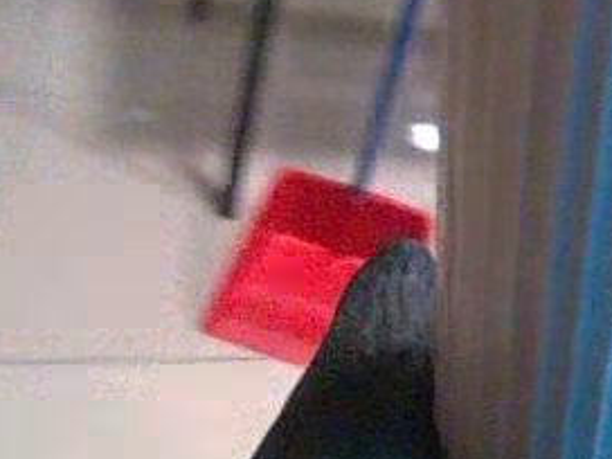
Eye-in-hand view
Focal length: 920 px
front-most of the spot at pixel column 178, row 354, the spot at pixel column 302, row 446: the spot at pixel column 302, row 446
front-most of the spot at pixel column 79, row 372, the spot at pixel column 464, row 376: the spot at pixel column 464, row 376
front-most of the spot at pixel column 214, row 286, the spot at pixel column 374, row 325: the spot at pixel column 374, row 325
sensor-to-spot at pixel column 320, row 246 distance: 126.3 centimetres
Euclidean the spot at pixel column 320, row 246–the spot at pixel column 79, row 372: 36.4 centimetres
